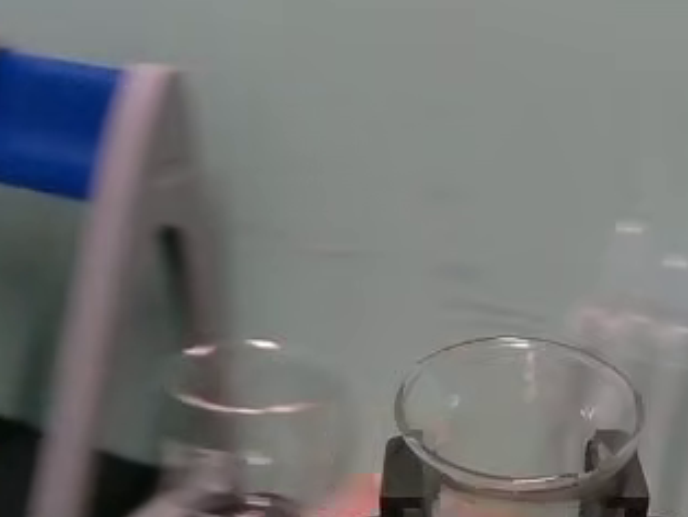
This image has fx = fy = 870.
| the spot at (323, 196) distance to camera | 50.7 cm |
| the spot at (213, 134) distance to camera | 53.3 cm |
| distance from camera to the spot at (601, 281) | 43.8 cm |
